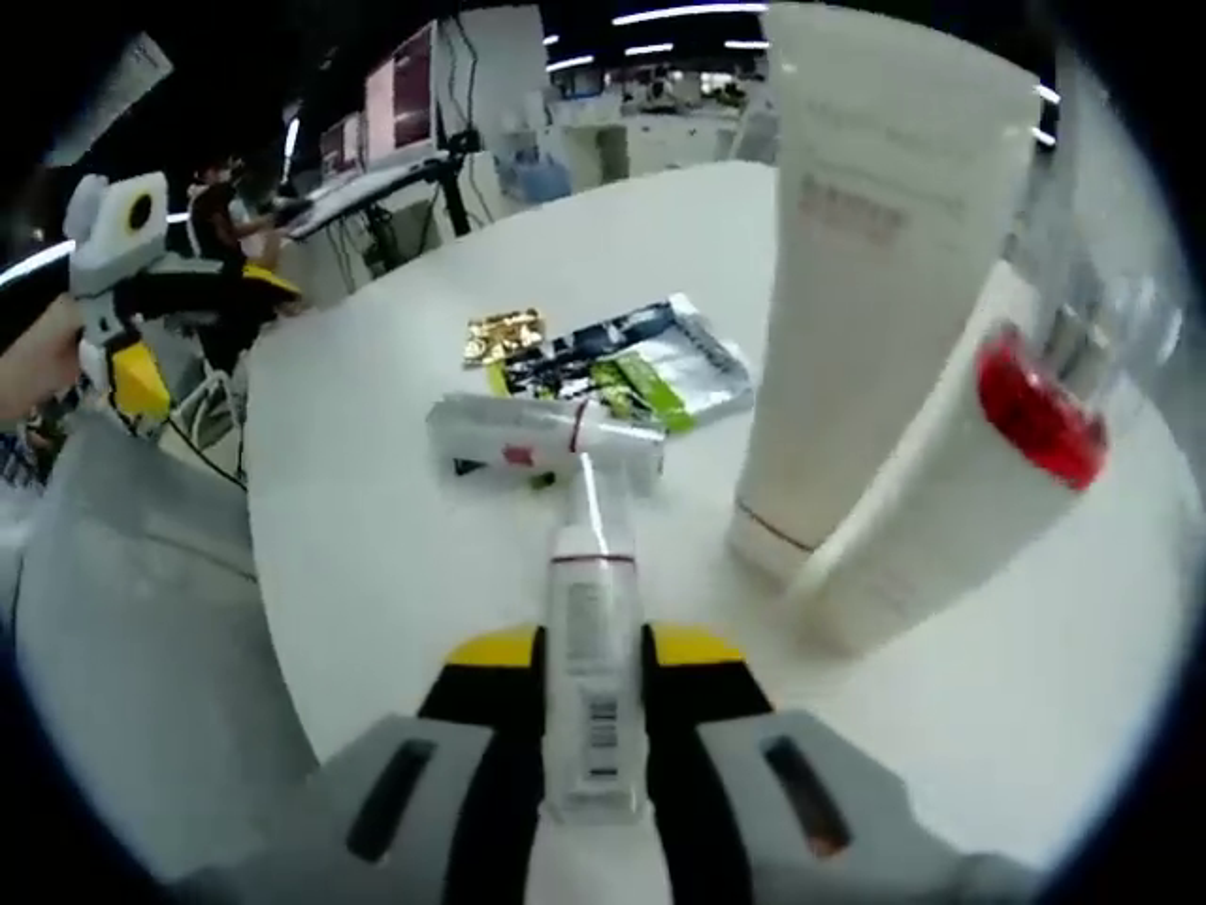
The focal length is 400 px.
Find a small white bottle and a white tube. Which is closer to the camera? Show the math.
Small white bottle: pixel (534, 434), depth ≈ 18.0 cm
White tube: pixel (877, 180), depth ≈ 4.7 cm
Comparison: 4.7 < 18.0
Closer: white tube
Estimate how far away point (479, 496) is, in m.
0.20
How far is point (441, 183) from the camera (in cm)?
58.5
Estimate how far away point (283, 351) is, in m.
0.38
